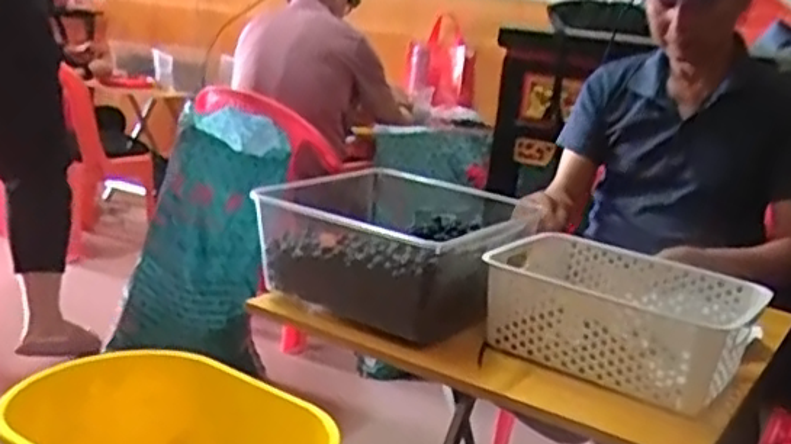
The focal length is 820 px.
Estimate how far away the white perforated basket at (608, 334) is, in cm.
100.8
